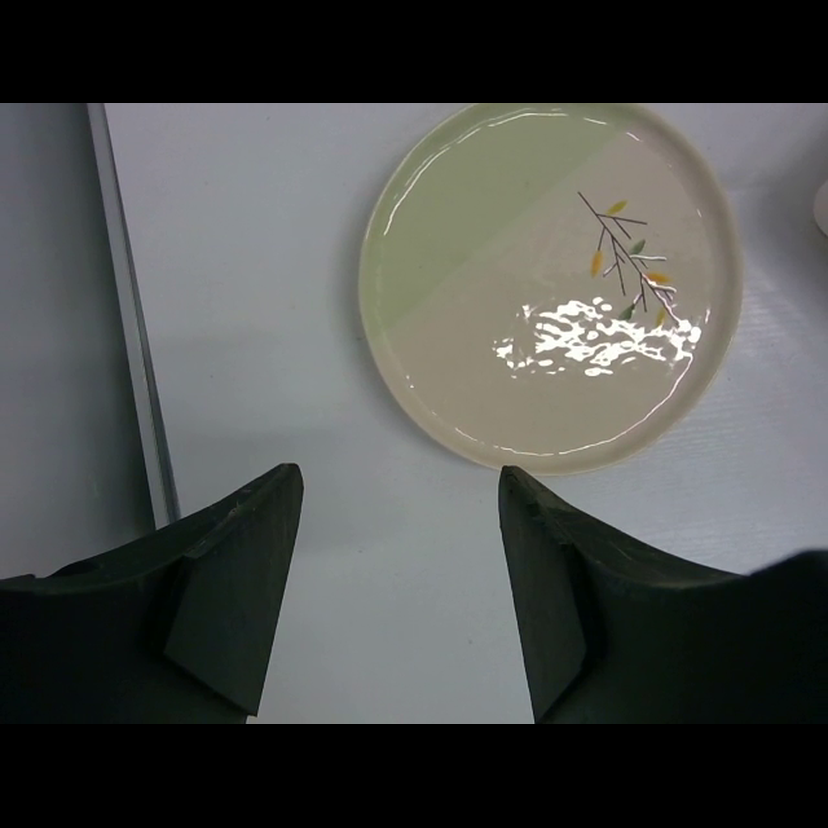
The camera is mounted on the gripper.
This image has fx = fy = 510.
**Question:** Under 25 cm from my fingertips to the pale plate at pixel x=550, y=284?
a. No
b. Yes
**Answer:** b

